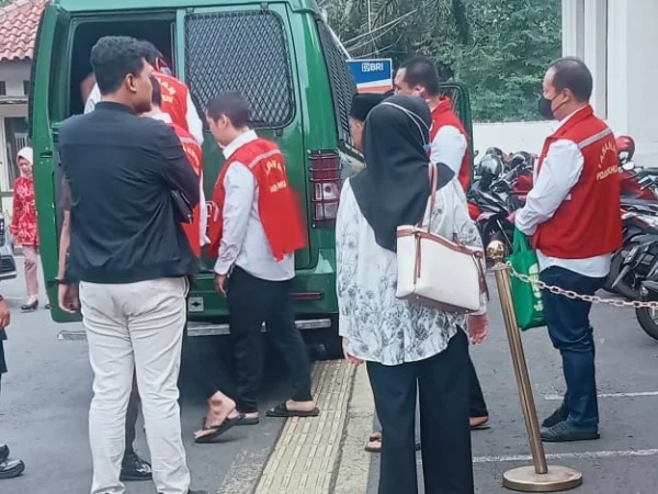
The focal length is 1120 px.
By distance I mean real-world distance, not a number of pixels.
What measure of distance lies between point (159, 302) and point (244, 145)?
1763mm

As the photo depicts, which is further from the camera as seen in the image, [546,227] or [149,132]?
[546,227]

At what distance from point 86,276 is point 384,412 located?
143 cm

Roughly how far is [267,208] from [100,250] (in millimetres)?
1754

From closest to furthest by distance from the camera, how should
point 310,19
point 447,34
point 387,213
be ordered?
point 387,213
point 310,19
point 447,34

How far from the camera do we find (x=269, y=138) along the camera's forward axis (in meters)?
6.95

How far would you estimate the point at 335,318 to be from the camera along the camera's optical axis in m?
7.66

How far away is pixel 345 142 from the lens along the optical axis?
784 cm

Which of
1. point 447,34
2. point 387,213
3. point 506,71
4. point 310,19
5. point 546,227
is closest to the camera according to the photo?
point 387,213

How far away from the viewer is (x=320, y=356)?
8680 mm

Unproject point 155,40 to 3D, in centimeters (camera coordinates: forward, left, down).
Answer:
(814, 126, -150)

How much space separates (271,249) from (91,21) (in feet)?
6.47

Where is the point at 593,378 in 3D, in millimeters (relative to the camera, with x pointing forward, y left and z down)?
(5863, -1384, 685)

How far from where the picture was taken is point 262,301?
21.4 ft

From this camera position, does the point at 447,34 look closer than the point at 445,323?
No

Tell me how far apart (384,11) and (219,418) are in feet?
66.3

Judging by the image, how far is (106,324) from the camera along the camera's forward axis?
4.90 metres

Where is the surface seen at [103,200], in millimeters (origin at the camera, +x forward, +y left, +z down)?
(4770, 958, -198)

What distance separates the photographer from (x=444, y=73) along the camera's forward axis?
31.2 m

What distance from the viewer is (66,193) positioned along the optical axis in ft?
16.7

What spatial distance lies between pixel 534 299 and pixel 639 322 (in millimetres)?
3049

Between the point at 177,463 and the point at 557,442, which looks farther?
the point at 557,442

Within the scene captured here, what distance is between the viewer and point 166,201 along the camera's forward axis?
4.88m
